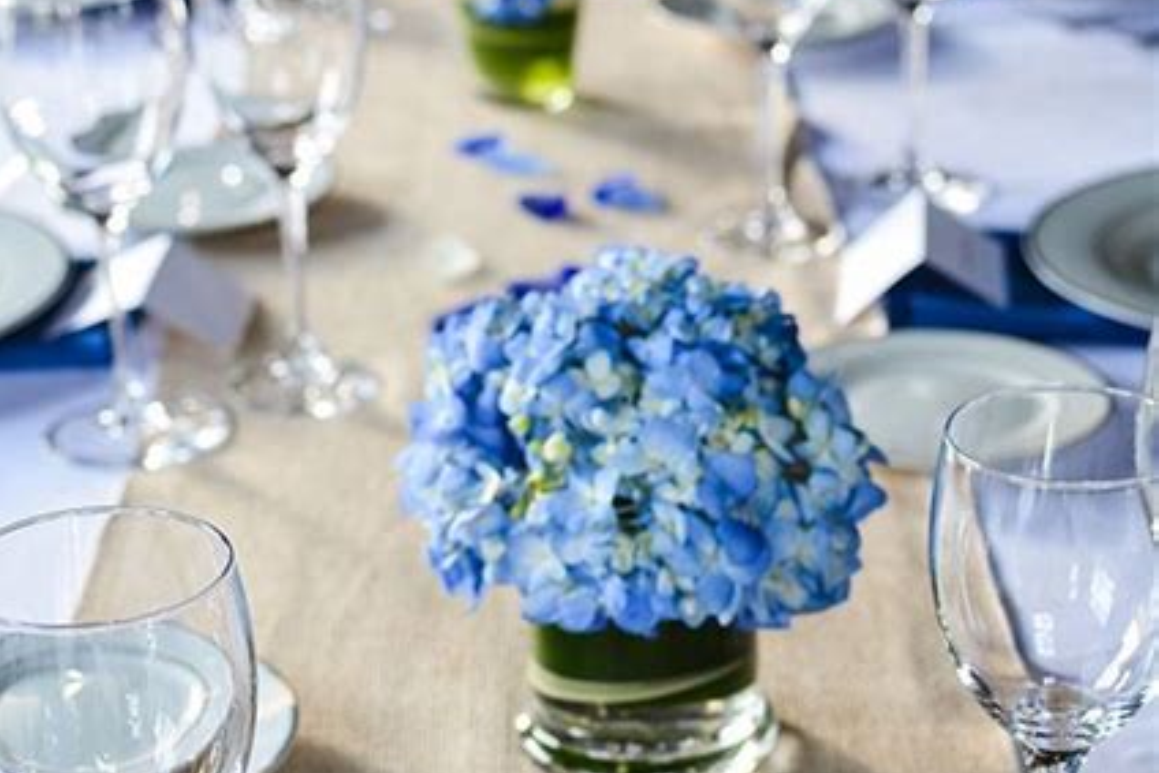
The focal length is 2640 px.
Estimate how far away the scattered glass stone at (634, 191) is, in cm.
175.2
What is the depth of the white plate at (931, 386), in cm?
140.6
